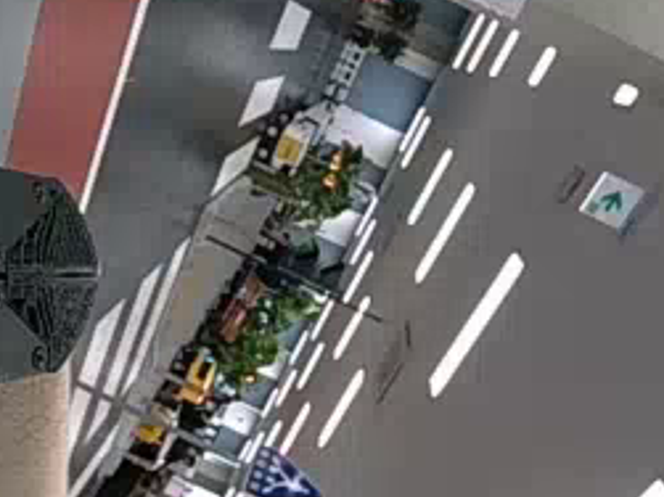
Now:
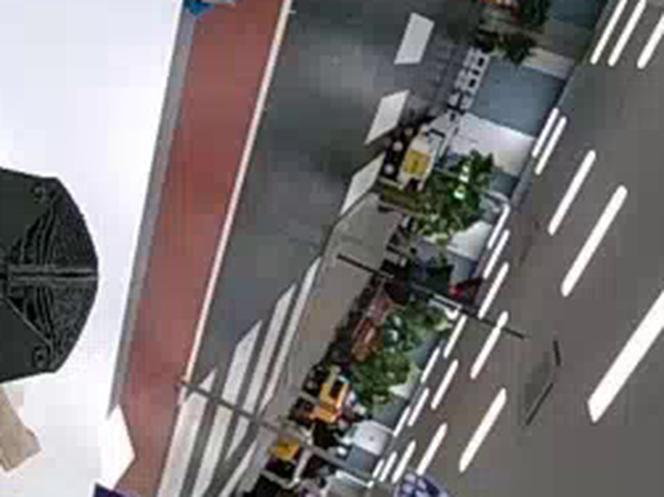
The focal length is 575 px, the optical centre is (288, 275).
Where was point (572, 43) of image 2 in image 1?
[439, 48]
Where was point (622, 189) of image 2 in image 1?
[471, 185]
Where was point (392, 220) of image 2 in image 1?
[266, 205]
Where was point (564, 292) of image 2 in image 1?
[418, 279]
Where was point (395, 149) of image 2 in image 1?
[269, 134]
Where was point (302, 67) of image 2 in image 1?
[170, 41]
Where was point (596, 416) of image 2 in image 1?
[437, 392]
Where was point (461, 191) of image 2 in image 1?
[331, 179]
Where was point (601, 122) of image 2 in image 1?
[459, 124]
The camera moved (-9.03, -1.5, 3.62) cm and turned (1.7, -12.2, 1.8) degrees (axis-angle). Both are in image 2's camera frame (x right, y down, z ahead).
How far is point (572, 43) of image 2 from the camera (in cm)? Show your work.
Same point in image 1: (439, 48)
Lens distortion: small
With the camera's turn undone = (439, 48) rotated by (-1.7, 12.2, -1.8) degrees = (569, 43)
Shift in x = 569 - 572 = -3 px, too small to triangulate
Depth ≈ 1267.9 cm
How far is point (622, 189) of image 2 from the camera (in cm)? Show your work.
Same point in image 1: (471, 185)
Lens distortion: small
With the camera's turn undone = (471, 185) rotated by (-1.7, 12.2, -1.8) degrees = (614, 186)
Shift in x = 614 - 622 = -8 px, too small to triangulate
Depth ≈ 591.4 cm
